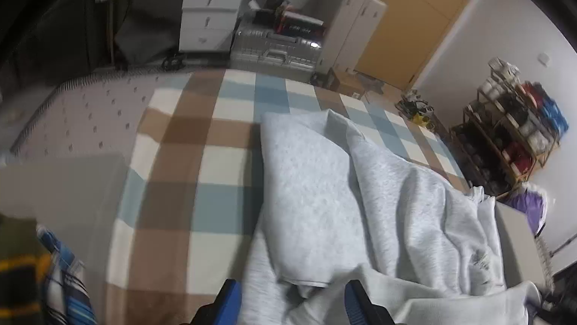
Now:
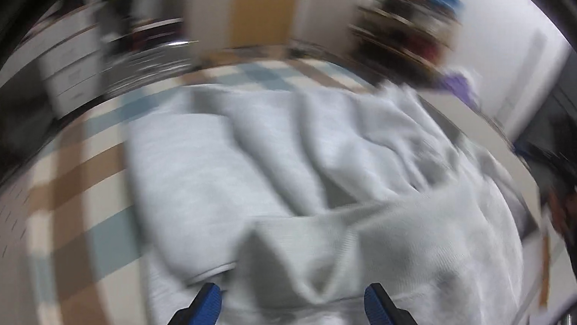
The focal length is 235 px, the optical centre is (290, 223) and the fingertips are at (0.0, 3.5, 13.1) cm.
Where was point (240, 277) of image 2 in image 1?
[324, 296]
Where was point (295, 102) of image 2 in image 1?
[407, 174]
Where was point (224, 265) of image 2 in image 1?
[321, 283]
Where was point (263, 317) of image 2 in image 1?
out of view
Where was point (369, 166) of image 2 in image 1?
[438, 259]
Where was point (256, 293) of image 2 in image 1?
[329, 312]
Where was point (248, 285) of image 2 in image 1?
[328, 304]
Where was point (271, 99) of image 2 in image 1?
[392, 162]
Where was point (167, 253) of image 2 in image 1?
[282, 253]
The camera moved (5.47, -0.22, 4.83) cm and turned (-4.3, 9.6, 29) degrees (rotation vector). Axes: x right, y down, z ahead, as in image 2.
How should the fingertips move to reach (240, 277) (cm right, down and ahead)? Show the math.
Match in image 1: (324, 296)
Lens distortion: small
Without the rotation = (324, 296) rotated by (4.3, -9.6, -29) degrees = (311, 262)
Parallax in x = 311 − 240 = 71 px
Pixels from centre = 311 − 290 = 21 px
Depth = (focal length × move right − pixels from centre × move ahead) ÷ parallax = (235 × 5.47 − 21 × 4.83) ÷ 71 = (1285.45 − 101.43) ÷ 71 = 1184.02 ÷ 71 = 16.7 cm
Right of the camera ≈ -3.7 cm
Down from the camera ≈ 4.0 cm
From the fingertips = (right, down, depth) − fingertips = (-3.7, 4.0, 16.7) − (0.0, 3.5, 13.1) = (-3.7, 0.5, 3.6) cm
Between the fingers? no
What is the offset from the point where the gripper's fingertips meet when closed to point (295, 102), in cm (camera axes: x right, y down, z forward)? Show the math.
Match in image 1: (407, 174)
Lens distortion: too large to triangulate
Estimated depth ≈ 29.0 cm
Right of the camera ≈ 0.6 cm
Down from the camera ≈ -16.5 cm
From the fingertips = (right, down, depth) − fingertips = (0.6, -16.5, 29.0) − (0.0, 3.5, 13.1) = (0.6, -20.0, 15.9) cm
Between the fingers? no
